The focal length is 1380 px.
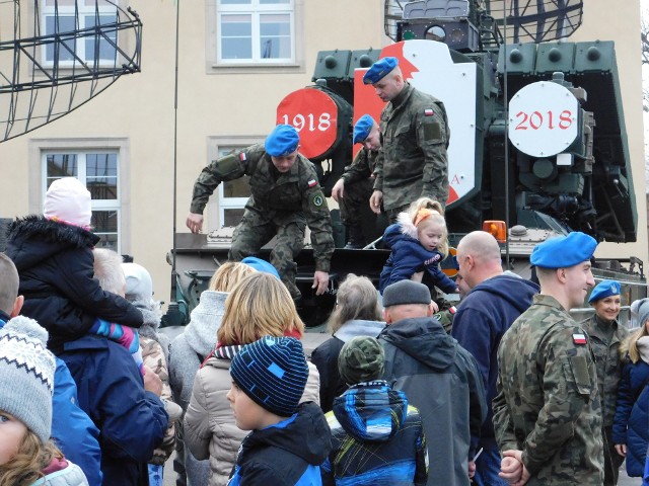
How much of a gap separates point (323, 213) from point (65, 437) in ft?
13.6

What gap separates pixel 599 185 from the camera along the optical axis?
39.6 feet

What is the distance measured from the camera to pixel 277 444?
3.70m

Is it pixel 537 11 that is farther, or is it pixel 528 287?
pixel 537 11

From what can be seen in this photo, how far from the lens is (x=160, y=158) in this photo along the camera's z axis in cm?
2050

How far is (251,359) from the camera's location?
377 cm

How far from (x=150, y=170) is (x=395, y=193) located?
1278cm

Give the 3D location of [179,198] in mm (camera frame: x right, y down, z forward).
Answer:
(-2149, -656, 20547)

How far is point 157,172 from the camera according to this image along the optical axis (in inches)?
818

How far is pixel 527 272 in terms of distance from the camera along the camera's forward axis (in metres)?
8.30

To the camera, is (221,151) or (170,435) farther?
(221,151)

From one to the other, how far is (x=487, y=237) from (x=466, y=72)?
12.5 ft

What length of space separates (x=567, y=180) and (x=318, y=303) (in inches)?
92.6

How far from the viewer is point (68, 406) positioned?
164 inches

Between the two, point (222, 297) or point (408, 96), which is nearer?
point (222, 297)

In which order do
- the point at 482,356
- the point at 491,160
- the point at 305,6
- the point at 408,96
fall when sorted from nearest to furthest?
the point at 482,356, the point at 408,96, the point at 491,160, the point at 305,6

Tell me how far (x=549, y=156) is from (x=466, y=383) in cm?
465

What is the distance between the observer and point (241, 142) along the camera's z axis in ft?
68.3

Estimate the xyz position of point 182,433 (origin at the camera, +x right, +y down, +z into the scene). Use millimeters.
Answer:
(-596, 800, 5785)

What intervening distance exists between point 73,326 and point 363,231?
5051 millimetres

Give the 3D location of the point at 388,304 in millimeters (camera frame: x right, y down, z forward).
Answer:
(251, 239, 5383)

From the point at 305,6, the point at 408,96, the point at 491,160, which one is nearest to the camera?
the point at 408,96

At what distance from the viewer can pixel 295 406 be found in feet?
12.4
